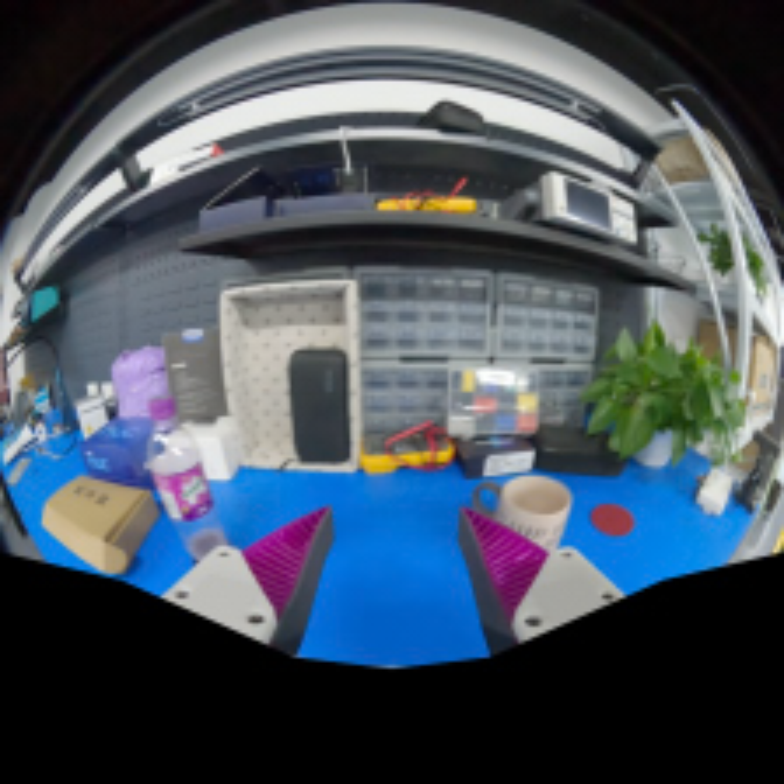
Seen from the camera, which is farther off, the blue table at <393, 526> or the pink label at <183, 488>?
It would be the blue table.
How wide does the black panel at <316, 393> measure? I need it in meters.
Maybe 0.102 meters.
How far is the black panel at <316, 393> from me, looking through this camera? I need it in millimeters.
Depth: 522 millimeters.
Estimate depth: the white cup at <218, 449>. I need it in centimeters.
Its depth is about 49.0 centimeters.
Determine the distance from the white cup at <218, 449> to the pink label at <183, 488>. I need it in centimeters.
Somewhere around 28.6 centimeters.
